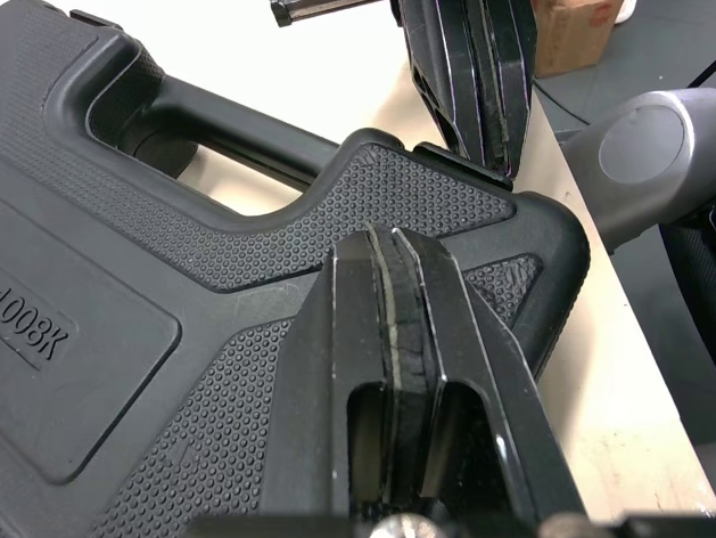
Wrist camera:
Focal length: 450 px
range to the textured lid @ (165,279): 0.12 meters
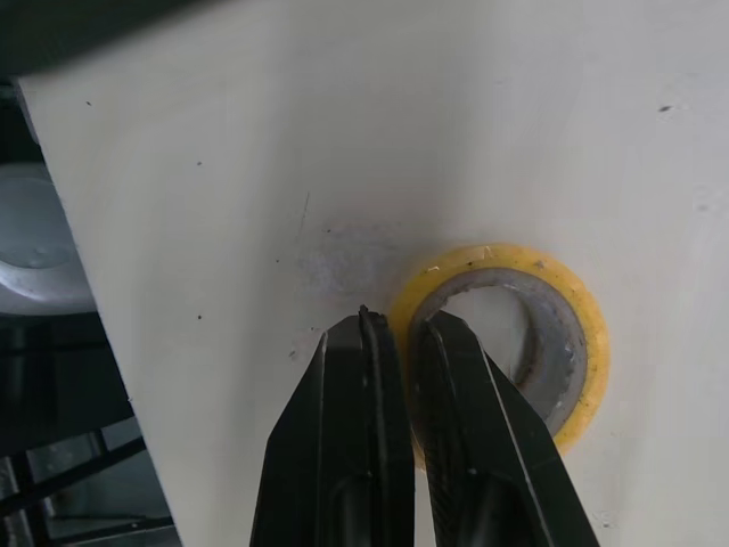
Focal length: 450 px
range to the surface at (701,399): 0.10 meters
